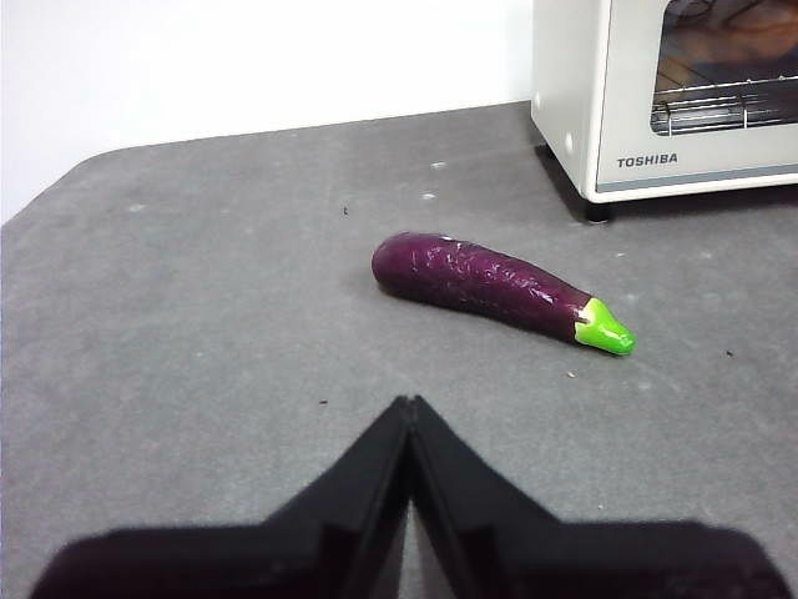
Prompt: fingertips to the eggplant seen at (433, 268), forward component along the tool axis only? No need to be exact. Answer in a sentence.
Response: To be level with the eggplant, the gripper must still advance 23 centimetres.

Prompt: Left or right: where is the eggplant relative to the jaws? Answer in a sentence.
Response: To center on the eggplant, the arm must translate right.

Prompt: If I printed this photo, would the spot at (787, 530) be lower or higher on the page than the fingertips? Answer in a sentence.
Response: The spot at (787, 530) is lower in the photo.

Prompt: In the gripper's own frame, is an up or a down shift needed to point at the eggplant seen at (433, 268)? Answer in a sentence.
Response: In the gripper frame, the vertical direction toward the eggplant seen at (433, 268) is down.

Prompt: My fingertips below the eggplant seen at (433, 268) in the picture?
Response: Yes.

